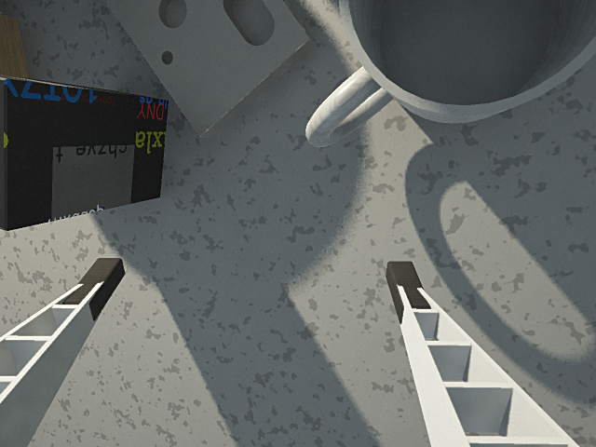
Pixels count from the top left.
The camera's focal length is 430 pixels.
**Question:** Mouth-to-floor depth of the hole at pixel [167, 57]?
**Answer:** 0.4 centimetres.

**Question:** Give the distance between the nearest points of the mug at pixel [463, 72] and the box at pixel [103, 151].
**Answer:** 10.2 centimetres.

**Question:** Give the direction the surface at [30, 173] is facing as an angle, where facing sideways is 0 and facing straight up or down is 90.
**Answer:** 0°.

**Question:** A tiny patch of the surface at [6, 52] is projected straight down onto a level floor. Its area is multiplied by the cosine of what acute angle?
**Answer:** 90°.

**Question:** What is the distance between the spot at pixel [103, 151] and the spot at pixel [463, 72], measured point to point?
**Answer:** 17.8 centimetres.

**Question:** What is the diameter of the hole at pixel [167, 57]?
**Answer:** 0.7 centimetres.

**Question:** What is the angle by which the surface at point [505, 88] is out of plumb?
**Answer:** 90°.

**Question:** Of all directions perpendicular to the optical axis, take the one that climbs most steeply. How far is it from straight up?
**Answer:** 69°.

